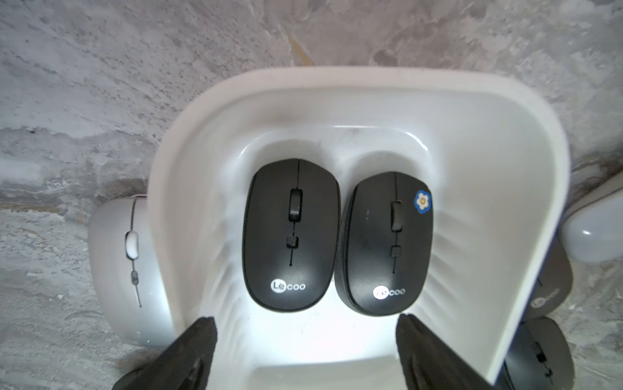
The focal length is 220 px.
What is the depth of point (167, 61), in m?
0.117
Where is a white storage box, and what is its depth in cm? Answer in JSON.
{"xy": [353, 121], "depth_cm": 13.1}
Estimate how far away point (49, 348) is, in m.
0.168
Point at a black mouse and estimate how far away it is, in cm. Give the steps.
Location: (293, 201)
Edges: (281, 311), (298, 159)
Apparent size = sqrt((298 - 281)^2 + (311 - 159)^2) = 153 px
Actual size ≈ 8.6 cm
Distance = focal length * actual size / apparent size = 220 * 8.6 / 153 = 12.4 cm
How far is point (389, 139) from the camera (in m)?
0.137
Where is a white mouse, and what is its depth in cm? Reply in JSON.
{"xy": [122, 251], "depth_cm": 12.7}
